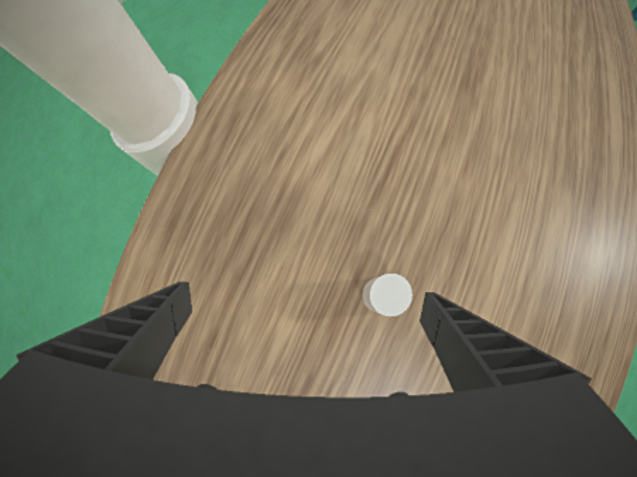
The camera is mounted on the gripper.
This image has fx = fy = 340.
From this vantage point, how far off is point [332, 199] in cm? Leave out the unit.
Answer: 27.7
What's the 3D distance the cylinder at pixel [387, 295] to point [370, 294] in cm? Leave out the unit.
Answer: 1.1
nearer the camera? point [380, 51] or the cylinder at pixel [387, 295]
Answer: cylinder at pixel [387, 295]
